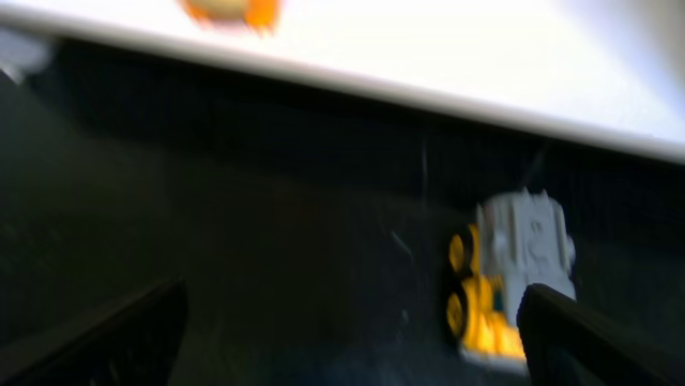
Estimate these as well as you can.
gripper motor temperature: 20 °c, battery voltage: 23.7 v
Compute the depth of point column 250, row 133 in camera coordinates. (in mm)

306

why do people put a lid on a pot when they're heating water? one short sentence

it keeps the heat in so the water boils faster.

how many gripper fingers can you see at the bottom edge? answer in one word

two

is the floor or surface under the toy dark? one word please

yes

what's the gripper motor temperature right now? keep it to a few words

20 °c

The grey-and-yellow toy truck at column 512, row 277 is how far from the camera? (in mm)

196

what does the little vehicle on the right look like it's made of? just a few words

probably plastic

